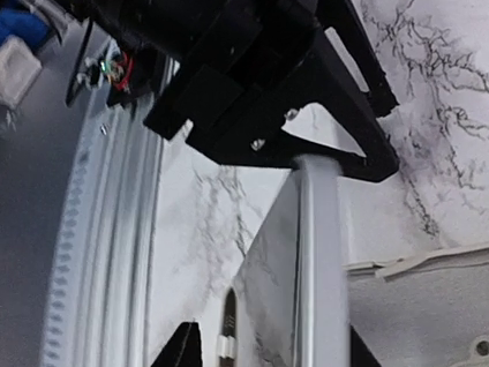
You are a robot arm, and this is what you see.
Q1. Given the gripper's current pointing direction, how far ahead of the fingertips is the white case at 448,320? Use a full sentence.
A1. The approach depth from the fingertips to the white case at 448,320 is about 0.034 metres.

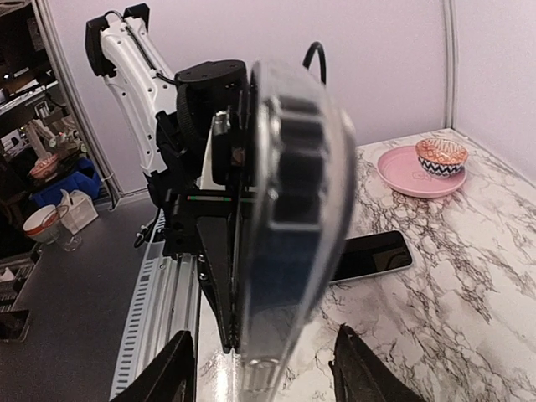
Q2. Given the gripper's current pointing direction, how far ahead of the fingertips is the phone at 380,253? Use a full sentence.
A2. The approach depth from the fingertips to the phone at 380,253 is about 0.264 metres.

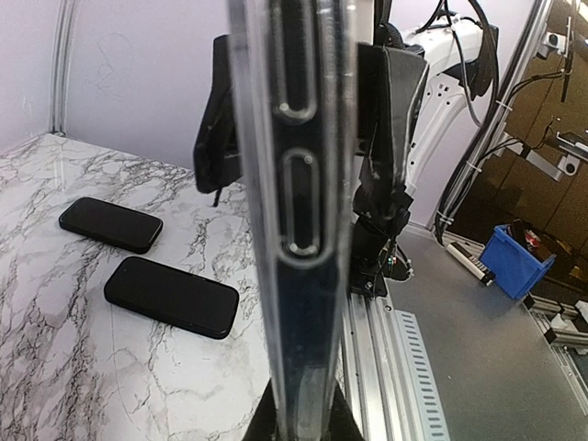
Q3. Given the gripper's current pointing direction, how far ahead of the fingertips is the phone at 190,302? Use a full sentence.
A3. The approach depth from the fingertips to the phone at 190,302 is about 0.195 metres.

